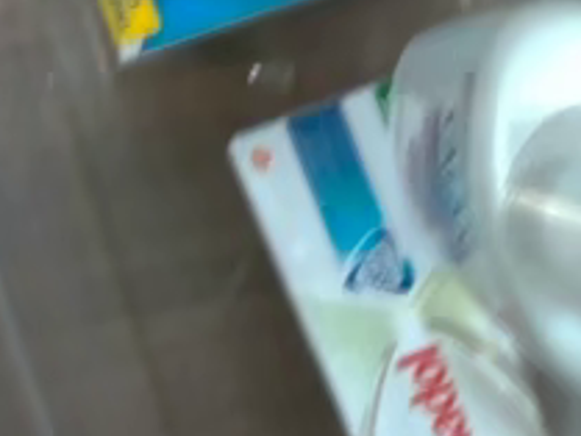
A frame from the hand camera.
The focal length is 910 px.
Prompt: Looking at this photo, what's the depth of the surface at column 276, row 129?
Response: 222 mm.

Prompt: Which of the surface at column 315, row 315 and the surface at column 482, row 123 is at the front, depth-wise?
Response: The surface at column 482, row 123.

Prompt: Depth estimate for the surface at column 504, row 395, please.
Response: 232 mm.

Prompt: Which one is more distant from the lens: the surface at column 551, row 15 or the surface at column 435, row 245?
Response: The surface at column 435, row 245.

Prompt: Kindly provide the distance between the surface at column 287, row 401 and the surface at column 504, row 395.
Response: 68 mm.

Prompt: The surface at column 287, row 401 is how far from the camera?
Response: 269 mm.

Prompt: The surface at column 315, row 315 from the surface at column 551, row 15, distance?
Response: 120 mm.

